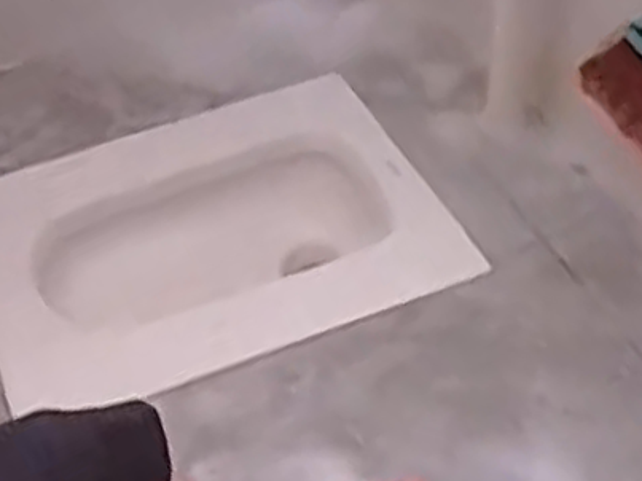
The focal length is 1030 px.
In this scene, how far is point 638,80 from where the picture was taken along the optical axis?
110.4cm

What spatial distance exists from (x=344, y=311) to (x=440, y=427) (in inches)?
7.65

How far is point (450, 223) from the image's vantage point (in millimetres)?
1226

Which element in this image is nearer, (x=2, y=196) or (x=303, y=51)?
(x=2, y=196)

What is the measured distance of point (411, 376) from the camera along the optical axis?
3.631 feet

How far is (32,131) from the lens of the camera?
1467mm

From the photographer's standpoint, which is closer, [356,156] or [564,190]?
[564,190]

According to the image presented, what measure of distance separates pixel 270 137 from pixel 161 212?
0.580 feet

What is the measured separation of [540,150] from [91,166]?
58.0cm

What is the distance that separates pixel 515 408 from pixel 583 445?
0.248 feet

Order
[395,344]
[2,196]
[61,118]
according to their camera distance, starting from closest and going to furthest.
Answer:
[395,344] → [2,196] → [61,118]

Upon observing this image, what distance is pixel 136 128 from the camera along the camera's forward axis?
4.599 ft

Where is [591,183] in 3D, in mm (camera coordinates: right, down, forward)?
(316, -66, 1214)

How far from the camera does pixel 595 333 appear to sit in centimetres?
113.9

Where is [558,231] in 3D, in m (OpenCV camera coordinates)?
(0.281, -0.011, 1.231)

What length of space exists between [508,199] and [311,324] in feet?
0.93

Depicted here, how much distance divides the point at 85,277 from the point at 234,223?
21.0 cm

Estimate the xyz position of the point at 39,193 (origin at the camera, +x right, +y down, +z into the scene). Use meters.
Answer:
(-0.364, -0.061, 1.326)

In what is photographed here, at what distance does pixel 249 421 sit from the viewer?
108.6 centimetres

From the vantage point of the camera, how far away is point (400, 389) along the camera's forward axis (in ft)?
3.58

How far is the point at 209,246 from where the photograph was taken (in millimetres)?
1386

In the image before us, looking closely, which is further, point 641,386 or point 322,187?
point 322,187

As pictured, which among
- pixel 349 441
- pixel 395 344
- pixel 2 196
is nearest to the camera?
pixel 349 441
